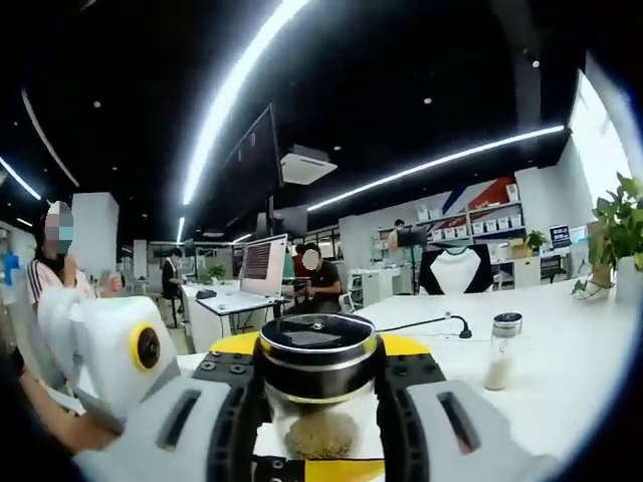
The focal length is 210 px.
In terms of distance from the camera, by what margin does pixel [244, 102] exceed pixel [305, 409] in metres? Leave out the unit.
1.875
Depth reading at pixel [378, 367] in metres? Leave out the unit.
0.081
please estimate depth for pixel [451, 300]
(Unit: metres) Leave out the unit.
0.859
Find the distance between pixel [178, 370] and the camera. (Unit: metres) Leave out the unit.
0.099
